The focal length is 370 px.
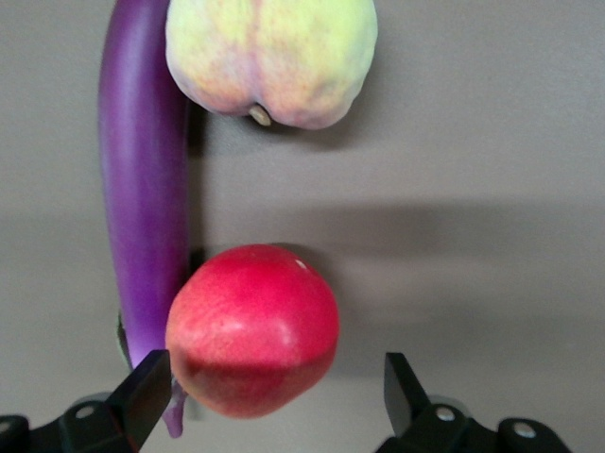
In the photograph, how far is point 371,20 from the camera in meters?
0.131

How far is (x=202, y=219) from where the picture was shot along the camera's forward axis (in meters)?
0.208

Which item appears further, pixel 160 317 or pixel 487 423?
pixel 487 423

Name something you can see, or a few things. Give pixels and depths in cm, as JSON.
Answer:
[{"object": "eggplant", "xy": [143, 189], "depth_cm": 16.8}, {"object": "peach", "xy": [271, 57], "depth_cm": 12.1}, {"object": "red apple-like fruit", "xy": [252, 325], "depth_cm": 14.7}]

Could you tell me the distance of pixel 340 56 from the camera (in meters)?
0.123

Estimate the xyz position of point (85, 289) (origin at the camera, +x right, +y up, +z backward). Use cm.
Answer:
(-13.6, -3.8, -22.4)

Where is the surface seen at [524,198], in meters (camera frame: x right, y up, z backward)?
(0.113, 0.015, -0.187)

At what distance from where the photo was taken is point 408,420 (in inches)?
4.47

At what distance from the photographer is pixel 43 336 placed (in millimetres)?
234

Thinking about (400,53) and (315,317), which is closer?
(315,317)

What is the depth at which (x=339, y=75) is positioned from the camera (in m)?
0.126

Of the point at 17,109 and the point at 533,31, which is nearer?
the point at 533,31

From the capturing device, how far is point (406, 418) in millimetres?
116

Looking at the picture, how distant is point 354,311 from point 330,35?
145mm

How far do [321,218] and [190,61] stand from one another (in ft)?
0.339

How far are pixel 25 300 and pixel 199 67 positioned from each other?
0.663ft

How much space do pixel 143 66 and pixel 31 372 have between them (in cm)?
21.9

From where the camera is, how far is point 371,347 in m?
0.213
